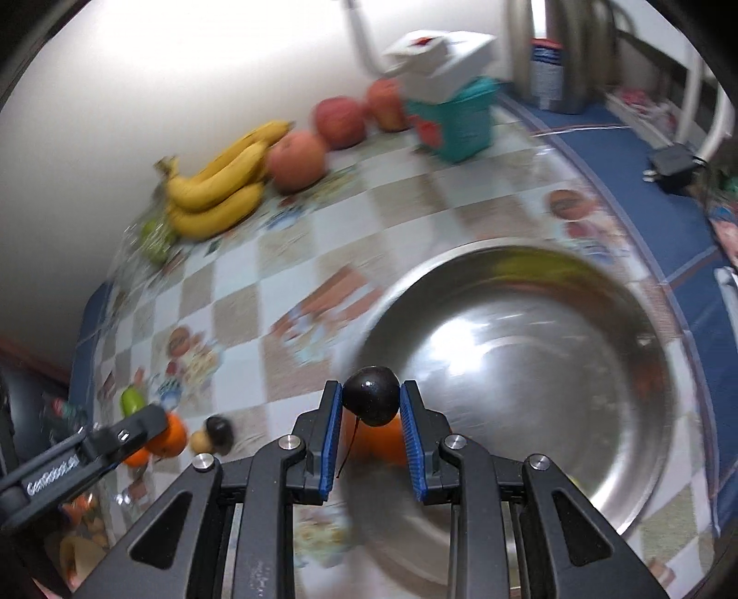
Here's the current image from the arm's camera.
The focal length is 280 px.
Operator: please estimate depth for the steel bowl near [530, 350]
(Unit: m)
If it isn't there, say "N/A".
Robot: ~0.170 m
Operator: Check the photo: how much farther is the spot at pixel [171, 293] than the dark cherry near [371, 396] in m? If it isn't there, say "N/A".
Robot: ~0.200 m
